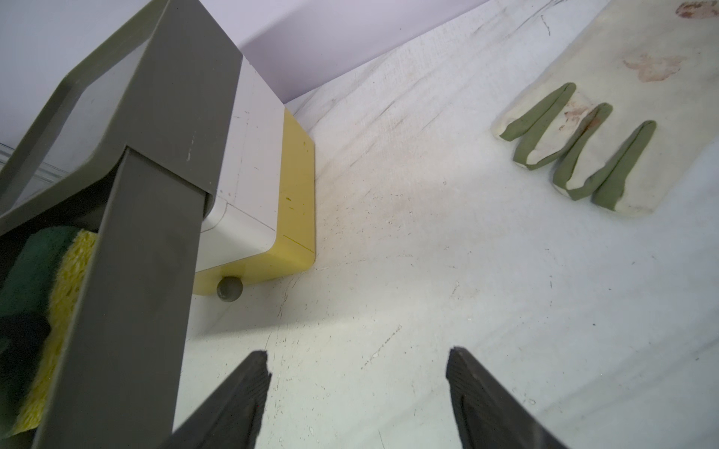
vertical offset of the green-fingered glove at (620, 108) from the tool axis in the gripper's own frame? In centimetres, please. 7.0 centimetres up
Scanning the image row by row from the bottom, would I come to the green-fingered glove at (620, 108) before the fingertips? no
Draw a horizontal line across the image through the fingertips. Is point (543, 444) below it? yes
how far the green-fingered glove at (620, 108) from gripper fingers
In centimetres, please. 31.1 centimetres
